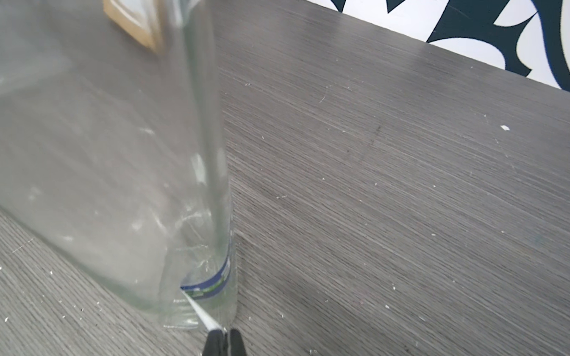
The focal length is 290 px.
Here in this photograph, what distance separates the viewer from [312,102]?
0.311 m

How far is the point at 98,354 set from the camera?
0.150 m

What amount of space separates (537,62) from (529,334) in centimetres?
30.7

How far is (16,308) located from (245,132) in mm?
212

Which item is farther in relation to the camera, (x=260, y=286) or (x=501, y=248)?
(x=501, y=248)

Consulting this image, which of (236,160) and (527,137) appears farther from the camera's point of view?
(527,137)

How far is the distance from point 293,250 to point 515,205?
0.615 feet

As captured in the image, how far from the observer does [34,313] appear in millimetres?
153

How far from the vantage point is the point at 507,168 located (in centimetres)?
29.5

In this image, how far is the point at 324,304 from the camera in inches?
7.56

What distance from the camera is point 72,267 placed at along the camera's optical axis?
0.567 feet

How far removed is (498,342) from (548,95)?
0.293 m

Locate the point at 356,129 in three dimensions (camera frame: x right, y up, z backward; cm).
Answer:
(6.6, 4.4, -29.5)

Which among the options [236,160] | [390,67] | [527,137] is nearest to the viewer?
[236,160]

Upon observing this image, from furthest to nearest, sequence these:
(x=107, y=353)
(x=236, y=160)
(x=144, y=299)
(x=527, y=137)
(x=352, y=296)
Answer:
1. (x=527, y=137)
2. (x=236, y=160)
3. (x=352, y=296)
4. (x=144, y=299)
5. (x=107, y=353)

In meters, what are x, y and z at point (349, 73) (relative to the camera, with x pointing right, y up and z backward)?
(0.070, 0.112, -0.351)

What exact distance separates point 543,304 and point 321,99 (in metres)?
0.221

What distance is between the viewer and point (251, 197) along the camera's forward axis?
9.03 inches

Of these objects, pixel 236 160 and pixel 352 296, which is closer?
pixel 352 296

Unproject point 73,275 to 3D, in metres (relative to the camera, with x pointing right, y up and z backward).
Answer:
(-0.144, -0.062, -0.170)

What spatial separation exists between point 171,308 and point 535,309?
23.5cm

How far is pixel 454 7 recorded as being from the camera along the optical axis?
1.279ft

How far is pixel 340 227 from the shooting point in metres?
0.227
